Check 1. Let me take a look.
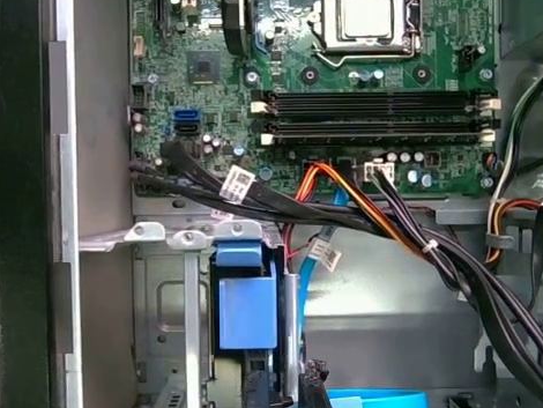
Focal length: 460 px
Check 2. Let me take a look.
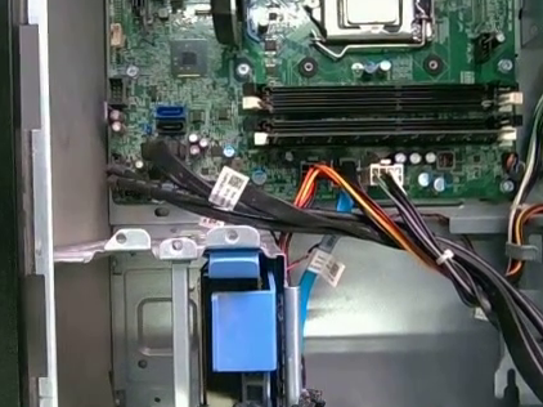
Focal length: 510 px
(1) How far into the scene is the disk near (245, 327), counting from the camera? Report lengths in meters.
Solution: Roughly 0.165 m
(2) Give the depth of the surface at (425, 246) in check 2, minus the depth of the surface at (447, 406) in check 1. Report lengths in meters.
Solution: -0.061 m
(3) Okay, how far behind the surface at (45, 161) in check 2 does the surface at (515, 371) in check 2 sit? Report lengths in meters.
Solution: Roughly 0.119 m
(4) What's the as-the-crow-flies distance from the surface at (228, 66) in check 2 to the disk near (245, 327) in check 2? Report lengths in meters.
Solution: Roughly 0.188 m
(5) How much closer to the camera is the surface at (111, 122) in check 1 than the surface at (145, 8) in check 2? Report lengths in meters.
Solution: 0.045 m
